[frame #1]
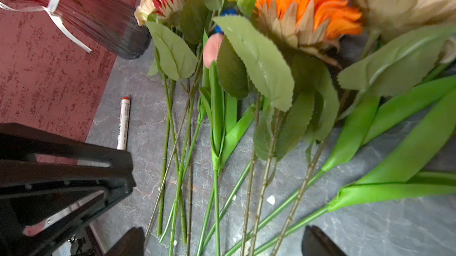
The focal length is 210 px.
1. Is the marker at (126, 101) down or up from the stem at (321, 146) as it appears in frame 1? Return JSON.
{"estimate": "up"}
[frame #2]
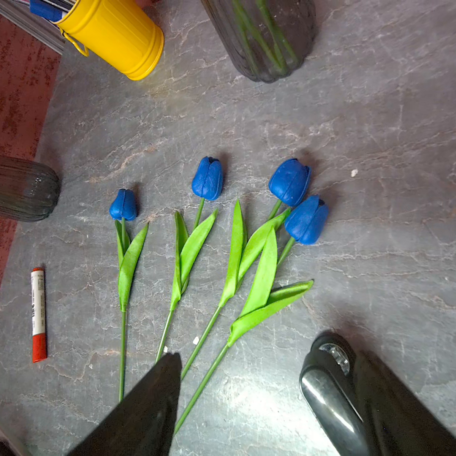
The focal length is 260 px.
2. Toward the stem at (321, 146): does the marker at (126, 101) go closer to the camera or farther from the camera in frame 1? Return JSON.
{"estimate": "closer"}
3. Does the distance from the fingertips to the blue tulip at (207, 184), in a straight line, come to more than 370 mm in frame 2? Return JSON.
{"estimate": false}
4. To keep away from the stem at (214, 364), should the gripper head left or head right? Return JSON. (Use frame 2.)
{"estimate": "right"}
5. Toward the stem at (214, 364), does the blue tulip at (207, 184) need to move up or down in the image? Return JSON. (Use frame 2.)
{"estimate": "down"}
